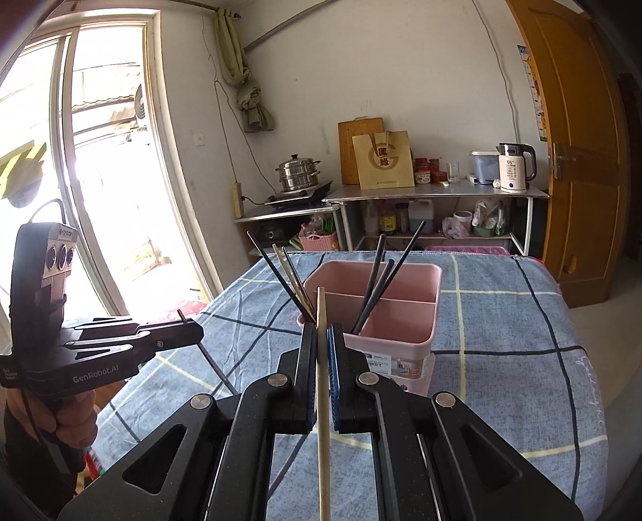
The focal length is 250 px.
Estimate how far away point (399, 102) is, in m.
1.234
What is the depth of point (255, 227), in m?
1.671
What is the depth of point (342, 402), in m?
0.070
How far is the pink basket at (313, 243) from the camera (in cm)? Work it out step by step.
True size: about 22.4 cm
Edge pixels: (301, 244), (338, 241)
Apparent size = sqrt((338 - 301)^2 + (244 - 241)^2) = 37 px
Distance from the camera = focal length * true size / apparent size = 250 * 22.4 / 37 = 151.4 cm
